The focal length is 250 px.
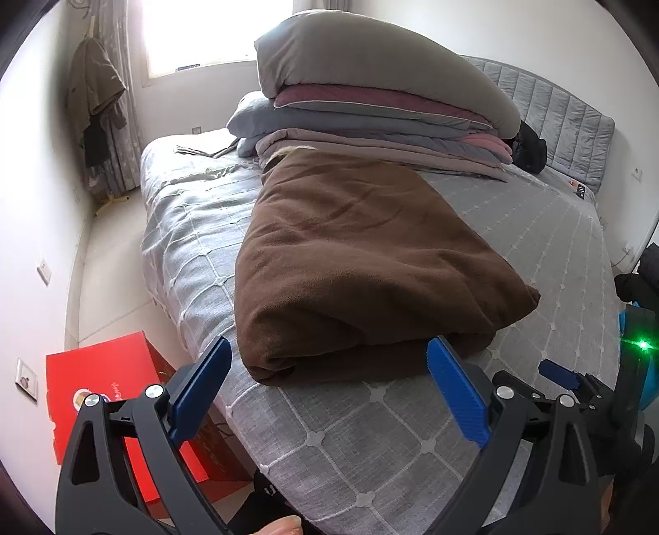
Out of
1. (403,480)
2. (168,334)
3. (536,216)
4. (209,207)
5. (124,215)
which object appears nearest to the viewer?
(403,480)

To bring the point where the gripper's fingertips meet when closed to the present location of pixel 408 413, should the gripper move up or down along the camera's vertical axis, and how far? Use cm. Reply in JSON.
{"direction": "down", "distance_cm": 7.5}

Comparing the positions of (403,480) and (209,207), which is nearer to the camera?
(403,480)

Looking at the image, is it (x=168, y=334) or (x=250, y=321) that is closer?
(x=250, y=321)

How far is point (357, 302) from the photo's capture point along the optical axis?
0.158 metres

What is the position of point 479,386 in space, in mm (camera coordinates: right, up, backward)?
(55, -41, -74)

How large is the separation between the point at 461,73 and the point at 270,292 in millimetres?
806

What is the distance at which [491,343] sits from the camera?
0.762ft

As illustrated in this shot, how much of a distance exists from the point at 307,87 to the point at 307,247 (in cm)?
52.8

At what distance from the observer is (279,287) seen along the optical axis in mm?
164

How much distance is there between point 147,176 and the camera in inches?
21.24

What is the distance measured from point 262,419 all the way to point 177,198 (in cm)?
41.5

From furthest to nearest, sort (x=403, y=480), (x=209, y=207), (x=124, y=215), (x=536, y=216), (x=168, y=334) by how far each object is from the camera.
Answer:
(x=124, y=215) → (x=168, y=334) → (x=536, y=216) → (x=209, y=207) → (x=403, y=480)

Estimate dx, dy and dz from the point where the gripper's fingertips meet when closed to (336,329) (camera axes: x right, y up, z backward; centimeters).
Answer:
(0.7, -0.1, -3.1)

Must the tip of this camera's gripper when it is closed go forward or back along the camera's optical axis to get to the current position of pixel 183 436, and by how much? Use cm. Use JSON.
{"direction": "back", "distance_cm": 6.2}

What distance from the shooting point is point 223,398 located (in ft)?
0.644

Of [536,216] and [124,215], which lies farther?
[124,215]

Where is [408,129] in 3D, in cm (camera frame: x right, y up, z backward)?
(22.9, 39.7, -60.2)

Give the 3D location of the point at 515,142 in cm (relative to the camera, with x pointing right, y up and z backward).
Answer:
(98.8, 67.7, -92.6)

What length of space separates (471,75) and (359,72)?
0.376 metres

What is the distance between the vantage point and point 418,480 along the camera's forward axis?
13.0cm

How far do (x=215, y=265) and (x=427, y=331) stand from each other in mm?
234

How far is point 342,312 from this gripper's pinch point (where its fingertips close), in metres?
0.030

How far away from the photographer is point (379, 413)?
17.2 centimetres

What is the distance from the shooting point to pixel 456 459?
0.139 m

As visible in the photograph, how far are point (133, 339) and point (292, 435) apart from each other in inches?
13.47

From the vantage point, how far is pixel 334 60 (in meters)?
0.443
